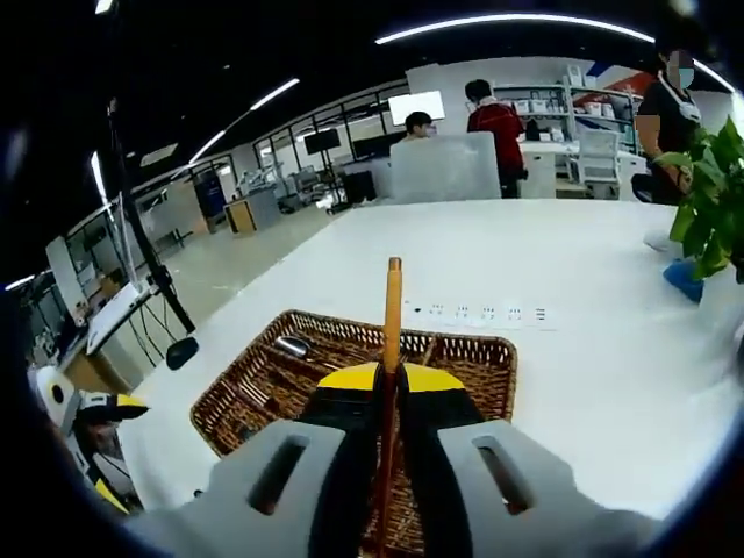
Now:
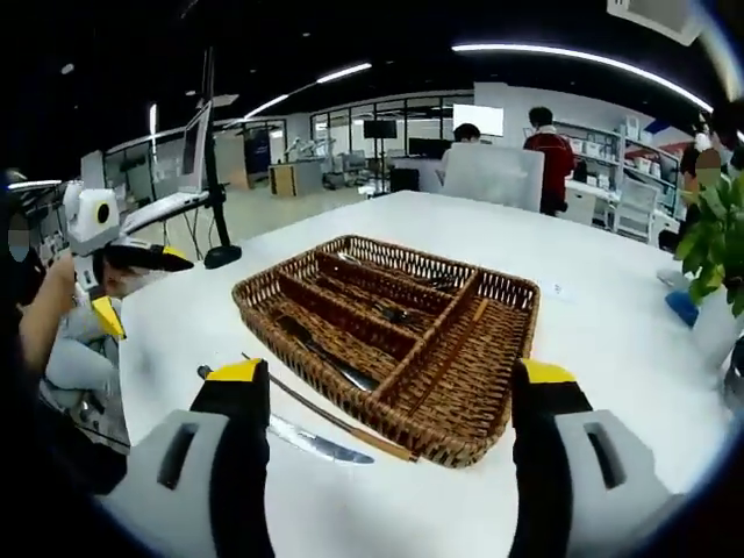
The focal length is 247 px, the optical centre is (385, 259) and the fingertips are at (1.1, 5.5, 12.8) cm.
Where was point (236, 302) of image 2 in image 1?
[198, 427]
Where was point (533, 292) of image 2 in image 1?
[508, 348]
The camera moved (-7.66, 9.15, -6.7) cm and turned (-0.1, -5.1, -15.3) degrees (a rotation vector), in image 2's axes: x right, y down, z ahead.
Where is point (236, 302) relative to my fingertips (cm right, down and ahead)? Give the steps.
Match in image 1: (198, 427)
Lens distortion: too large to triangulate
Estimated depth ≈ 28.3 cm
Right of the camera ≈ -19.9 cm
Down from the camera ≈ 5.8 cm
Offset = (right, down, depth) − fingertips = (-19.9, 5.8, 28.3) − (1.1, 5.5, 12.8) = (-21.0, 0.3, 15.5) cm
Is that point where the fingertips would close? no
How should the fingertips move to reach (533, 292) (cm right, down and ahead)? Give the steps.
Match in image 1: (508, 348)
Lens distortion: too large to triangulate
Estimated depth ≈ 29.1 cm
Right of the camera ≈ 20.1 cm
Down from the camera ≈ 4.5 cm
Offset = (right, down, depth) − fingertips = (20.1, 4.5, 29.1) − (1.1, 5.5, 12.8) = (19.0, -1.0, 16.3) cm
Is that point where the fingertips would close? no
